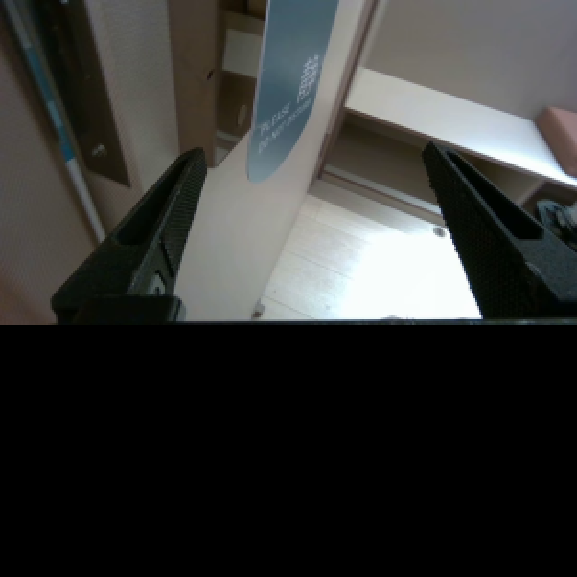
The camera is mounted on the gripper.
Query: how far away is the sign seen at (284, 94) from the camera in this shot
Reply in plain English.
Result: The depth of the sign seen at (284, 94) is 6.0 in.
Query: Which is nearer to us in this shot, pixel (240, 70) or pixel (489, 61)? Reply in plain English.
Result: Between pixel (240, 70) and pixel (489, 61), the one closer to the camera is pixel (240, 70).
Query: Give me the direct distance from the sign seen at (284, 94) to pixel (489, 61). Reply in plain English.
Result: The direct distance between the sign seen at (284, 94) and pixel (489, 61) works out to 60.3 in.
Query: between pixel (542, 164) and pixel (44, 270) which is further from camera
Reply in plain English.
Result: As for pixel (542, 164) and pixel (44, 270), the farther away is pixel (542, 164).
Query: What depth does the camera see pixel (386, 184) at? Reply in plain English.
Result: Measured from the camera, pixel (386, 184) is 54.3 in away.
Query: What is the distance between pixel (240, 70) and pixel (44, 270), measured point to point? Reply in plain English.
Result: As the crow flies, pixel (240, 70) to pixel (44, 270) is 5.3 in.
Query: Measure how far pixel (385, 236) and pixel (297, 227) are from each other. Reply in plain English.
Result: The direct distance between pixel (385, 236) and pixel (297, 227) works out to 14.6 in.
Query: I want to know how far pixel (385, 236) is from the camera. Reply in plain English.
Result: Pixel (385, 236) lies at roughly 48.3 in from the camera.
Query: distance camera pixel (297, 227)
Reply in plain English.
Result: Pixel (297, 227) sits 46.9 in from the camera.
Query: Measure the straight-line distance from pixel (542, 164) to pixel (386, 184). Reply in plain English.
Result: The actual distance between pixel (542, 164) and pixel (386, 184) is close to 22.6 in.
